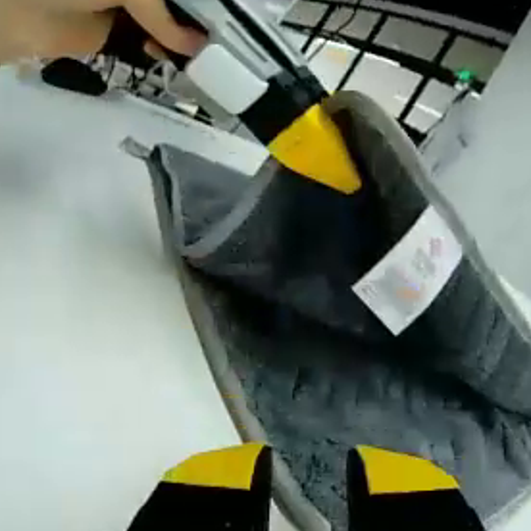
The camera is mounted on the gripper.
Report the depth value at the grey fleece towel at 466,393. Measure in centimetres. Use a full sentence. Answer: In this image, the depth of the grey fleece towel at 466,393 is roughly 23.9 centimetres.
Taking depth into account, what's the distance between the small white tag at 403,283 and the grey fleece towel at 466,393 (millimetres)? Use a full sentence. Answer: In the real scene, the small white tag at 403,283 and the grey fleece towel at 466,393 are separated by 121 millimetres, point to point.
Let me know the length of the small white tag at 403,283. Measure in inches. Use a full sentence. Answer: Lengthwise, the small white tag at 403,283 comes in at around 1.9 inches.
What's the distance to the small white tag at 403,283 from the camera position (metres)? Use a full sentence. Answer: The distance from the camera to the small white tag at 403,283 is 0.171 metres.
